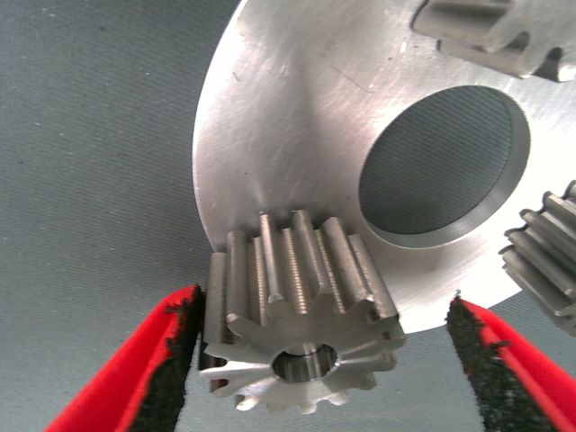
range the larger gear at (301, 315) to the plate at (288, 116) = 4.6 cm
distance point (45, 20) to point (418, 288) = 13.0 cm
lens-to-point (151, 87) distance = 8.3 cm
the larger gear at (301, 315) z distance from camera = 7.4 cm
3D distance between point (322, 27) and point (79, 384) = 15.7 cm
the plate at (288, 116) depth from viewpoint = 8.5 cm
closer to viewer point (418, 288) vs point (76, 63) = Point (76, 63)
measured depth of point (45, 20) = 7.3 cm
